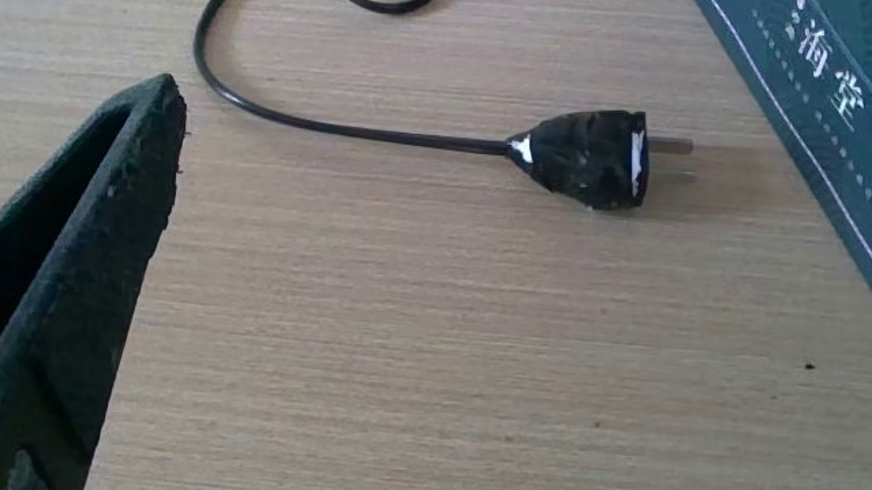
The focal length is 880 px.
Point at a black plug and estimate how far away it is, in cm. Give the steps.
Location: (584, 150)
Opposite edges: (599, 111), (599, 209)
Apparent size = 209 - 111 = 98 px
Real size ≈ 3.2 cm
Depth = focal length * real size / apparent size = 880 * 3.2 / 98 = 28.7 cm
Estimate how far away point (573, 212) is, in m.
0.287
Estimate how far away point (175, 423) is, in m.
0.237
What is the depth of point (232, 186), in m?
0.294
